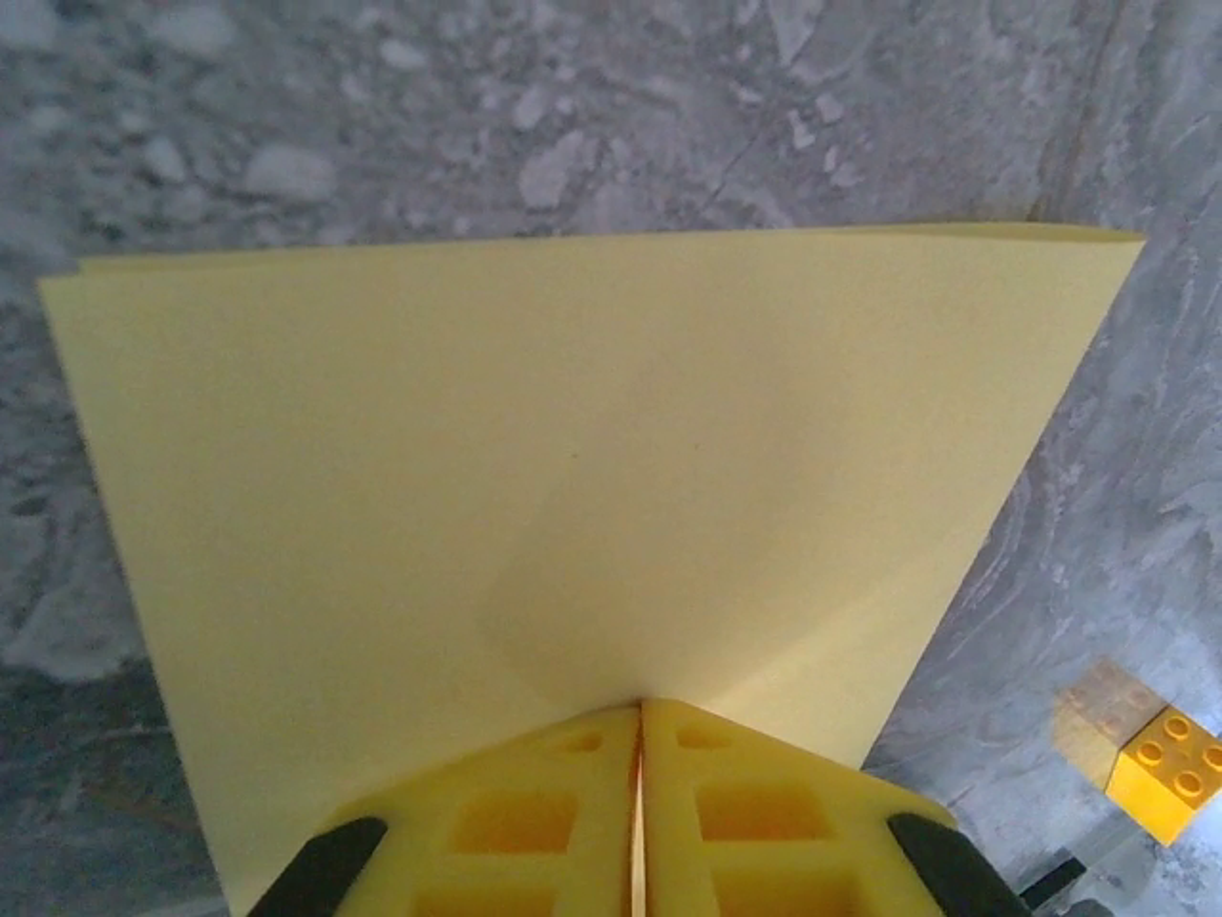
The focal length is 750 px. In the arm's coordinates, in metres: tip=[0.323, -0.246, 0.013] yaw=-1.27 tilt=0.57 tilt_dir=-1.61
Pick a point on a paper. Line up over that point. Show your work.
Paper: at (447, 501)
Where the gripper would land: (629, 739)
Offset right in the image ≈ -0.017 m
Offset up in the image ≈ 0.046 m
Image right, in the arm's axes = (cos(yaw), sin(yaw)) = (cos(-1.27), sin(-1.27)) = (0.296, -0.955)
Image up, in the arm's axes = (-sin(yaw), cos(yaw)) = (0.955, 0.296)
Move = offset right × image right + offset up × image up = -0.017 × (0.296, -0.955) + 0.046 × (0.955, 0.296) = (0.039, 0.030) m
Target = tip + move = (0.323, -0.246) + (0.039, 0.030) = (0.362, -0.216) m
Distance to move = √(0.039² + 0.030²) = 0.049 m
Lined up before moving (within 0.02 m)? 0.049 ≥ 0.02, so no
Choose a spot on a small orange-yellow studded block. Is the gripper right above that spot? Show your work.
Small orange-yellow studded block: at (1169, 772)
Where the gripper would land: (629, 739)
Offset right in the image ≈ 0.256 m
Offset up in the image ≈ -0.210 m
Image right, in the arm's axes = (cos(yaw), sin(yaw)) = (cos(-1.27), sin(-1.27)) = (0.296, -0.955)
Image up, in the arm's axes = (-sin(yaw), cos(yaw)) = (0.955, 0.296)
Move = offset right × image right + offset up × image up = 0.256 × (0.296, -0.955) + (-0.210) × (0.955, 0.296) = (-0.125, -0.307) m
Target = tip + move = (0.323, -0.246) + (-0.125, -0.307) = (0.198, -0.553) m
Distance to move = √((-0.125)² + (-0.307)²) = 0.331 m
Lined up (within 0.02 m)? 0.331 ≥ 0.02, so no
